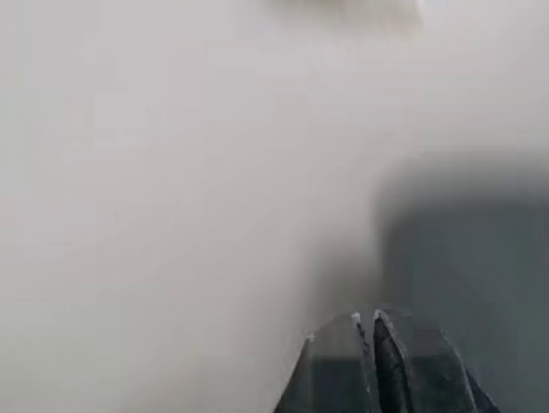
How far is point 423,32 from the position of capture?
0.242 meters

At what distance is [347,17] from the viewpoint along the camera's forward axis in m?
0.246

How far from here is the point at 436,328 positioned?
0.079 meters

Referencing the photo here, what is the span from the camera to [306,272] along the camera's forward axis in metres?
0.158

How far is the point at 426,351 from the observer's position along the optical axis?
2.91 inches

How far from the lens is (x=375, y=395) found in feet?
0.235

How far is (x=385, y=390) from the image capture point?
2.83 inches

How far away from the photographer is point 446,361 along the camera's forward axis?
0.237ft

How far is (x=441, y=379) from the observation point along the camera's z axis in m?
0.069
